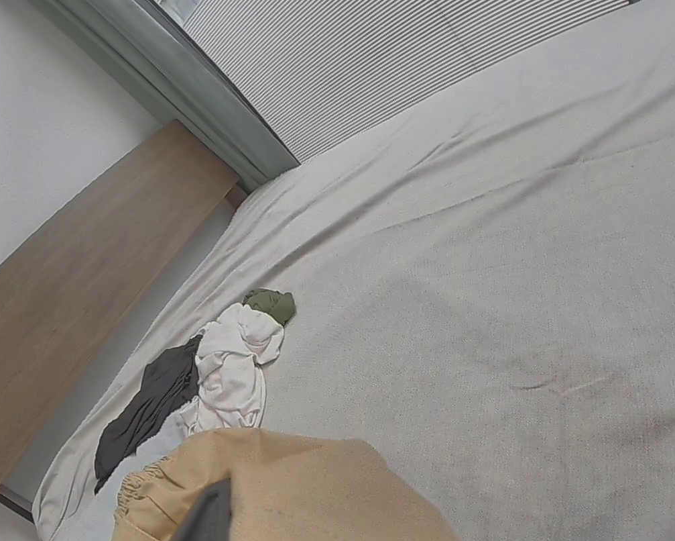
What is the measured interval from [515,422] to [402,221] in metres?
0.38

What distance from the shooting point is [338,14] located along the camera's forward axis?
3.474ft

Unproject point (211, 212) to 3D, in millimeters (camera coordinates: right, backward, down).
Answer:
(-489, -1314, -237)

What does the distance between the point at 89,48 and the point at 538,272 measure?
171.7 centimetres

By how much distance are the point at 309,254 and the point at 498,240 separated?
1.234ft

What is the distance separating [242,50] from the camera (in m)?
1.21

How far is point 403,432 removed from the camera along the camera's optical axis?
31.1cm

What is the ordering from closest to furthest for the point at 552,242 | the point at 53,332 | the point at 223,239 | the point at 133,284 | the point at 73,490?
the point at 552,242
the point at 73,490
the point at 53,332
the point at 133,284
the point at 223,239

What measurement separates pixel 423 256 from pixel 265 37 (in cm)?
113.1

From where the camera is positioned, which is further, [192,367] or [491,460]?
[192,367]

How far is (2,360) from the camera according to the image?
622mm

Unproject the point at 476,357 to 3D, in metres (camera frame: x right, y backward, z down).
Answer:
(0.135, -0.329, 0.079)

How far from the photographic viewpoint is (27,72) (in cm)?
89.4

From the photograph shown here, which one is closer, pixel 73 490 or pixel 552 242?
pixel 552 242

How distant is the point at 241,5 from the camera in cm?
108.4

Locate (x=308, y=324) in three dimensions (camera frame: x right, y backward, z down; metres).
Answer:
(-0.043, -0.532, 0.082)

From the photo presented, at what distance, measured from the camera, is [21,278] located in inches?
28.33

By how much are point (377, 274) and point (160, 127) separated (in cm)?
131.8

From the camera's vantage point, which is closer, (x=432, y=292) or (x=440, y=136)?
(x=432, y=292)

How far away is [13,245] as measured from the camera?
30.18 inches

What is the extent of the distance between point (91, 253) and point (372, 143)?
0.92m

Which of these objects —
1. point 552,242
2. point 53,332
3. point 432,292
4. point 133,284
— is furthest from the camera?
point 133,284

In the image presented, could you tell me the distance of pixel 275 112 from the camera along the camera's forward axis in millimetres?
1352
